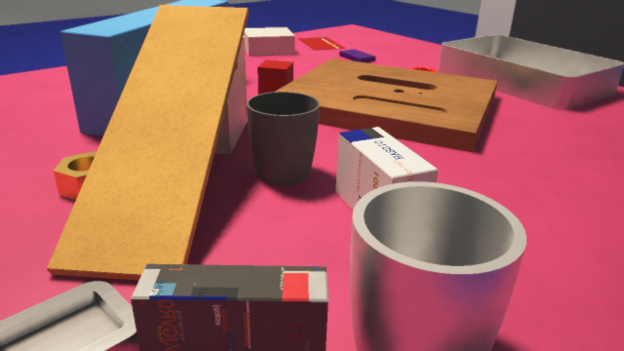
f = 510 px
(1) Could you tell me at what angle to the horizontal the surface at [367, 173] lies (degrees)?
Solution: 90 degrees
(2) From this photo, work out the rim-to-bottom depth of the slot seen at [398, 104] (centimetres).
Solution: 0.3 centimetres
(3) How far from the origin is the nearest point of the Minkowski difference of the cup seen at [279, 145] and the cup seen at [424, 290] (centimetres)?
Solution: 13.6 centimetres
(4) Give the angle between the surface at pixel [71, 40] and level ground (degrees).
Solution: 90 degrees
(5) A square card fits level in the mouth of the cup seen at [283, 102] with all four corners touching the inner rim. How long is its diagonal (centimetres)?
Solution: 5.3 centimetres
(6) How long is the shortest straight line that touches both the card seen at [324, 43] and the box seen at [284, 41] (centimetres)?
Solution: 3.3 centimetres
